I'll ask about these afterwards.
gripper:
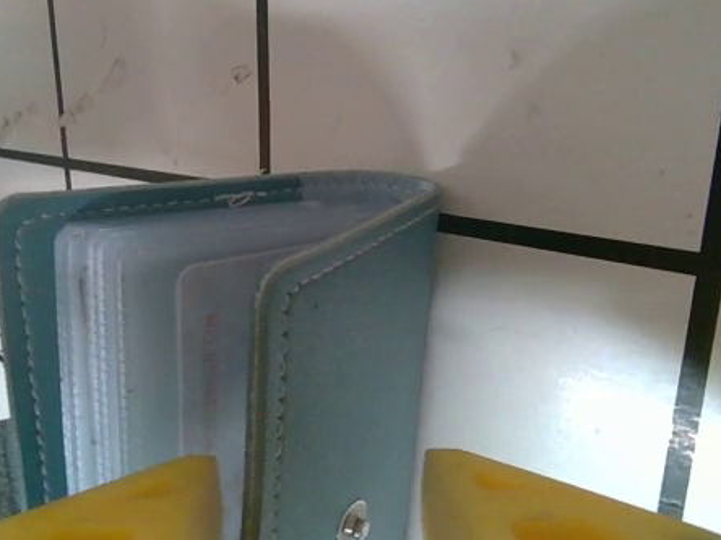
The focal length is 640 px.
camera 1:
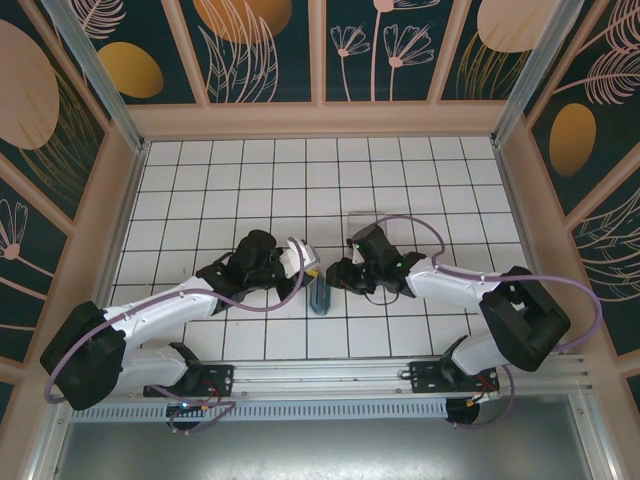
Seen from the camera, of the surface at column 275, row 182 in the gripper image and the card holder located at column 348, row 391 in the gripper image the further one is the surface at column 275, row 182 in the gripper image.
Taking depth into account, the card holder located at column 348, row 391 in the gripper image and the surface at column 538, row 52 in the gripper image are 0.068 metres apart.
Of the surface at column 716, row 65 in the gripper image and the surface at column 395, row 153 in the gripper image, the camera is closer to the surface at column 716, row 65 in the gripper image.
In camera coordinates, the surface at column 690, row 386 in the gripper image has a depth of 0.113 metres.
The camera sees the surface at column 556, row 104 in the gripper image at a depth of 0.115 metres.
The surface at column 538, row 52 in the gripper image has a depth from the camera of 0.115 metres.
